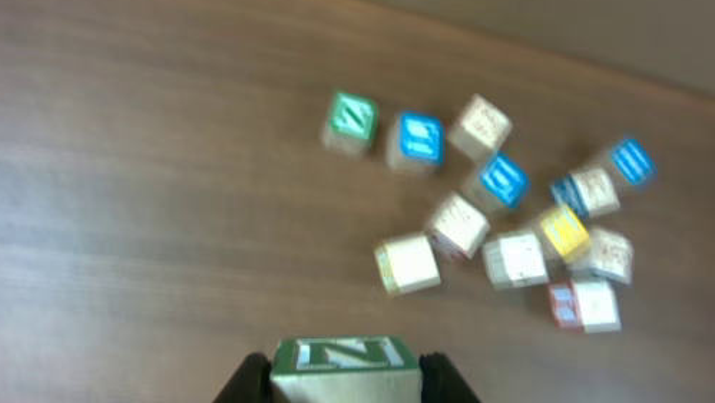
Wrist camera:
what is distance of the point at (585, 0) to the camera
=> 35.1 centimetres.
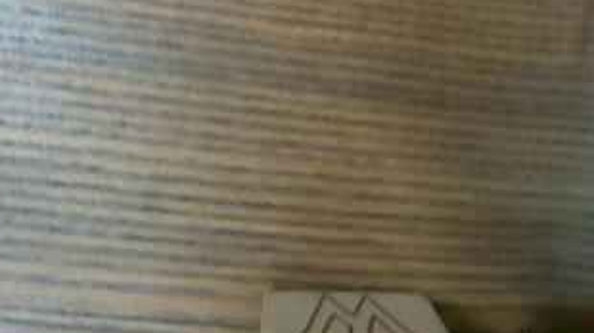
what is distance of the point at (527, 8) to the camera
=> 11.2 centimetres.
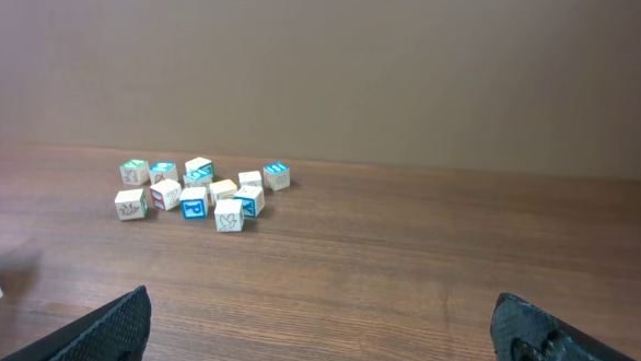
what is distance of the point at (213, 22) to the camera
=> 55.6 centimetres.
